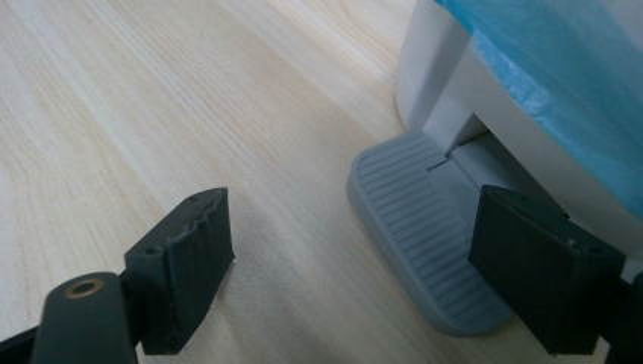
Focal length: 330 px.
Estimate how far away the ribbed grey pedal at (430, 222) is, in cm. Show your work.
Actual size ≈ 6.8 cm
Endpoints: (385, 143), (491, 328)
Size in pixels = sqrt((491 - 385)^2 + (328 - 143)^2) = 213 px
Distance from the camera = focal length * actual size / size in pixels = 330 * 6.8 / 213 = 10.5 cm
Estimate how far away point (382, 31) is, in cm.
18.0
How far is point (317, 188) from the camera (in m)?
0.124
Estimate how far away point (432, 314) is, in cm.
10.0
